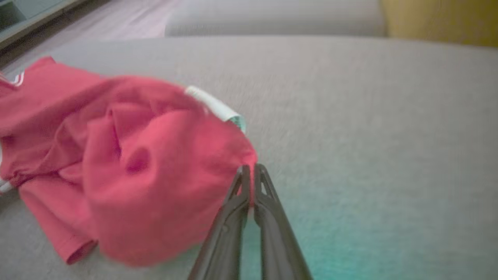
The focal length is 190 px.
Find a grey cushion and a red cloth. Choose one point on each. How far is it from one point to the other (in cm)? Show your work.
Grey cushion: at (201, 16), depth ≈ 46.3 cm
Red cloth: at (123, 158), depth ≈ 10.5 cm
Offset across the image ≈ 34.5 cm
Depth offset = 46.3 − 10.5 = 35.8 cm
Total distance = √(offset across the image² + depth offset²) = √(34.5² + 35.8²) = 49.7 cm
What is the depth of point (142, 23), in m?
1.463
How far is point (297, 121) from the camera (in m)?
0.163
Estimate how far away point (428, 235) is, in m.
0.107
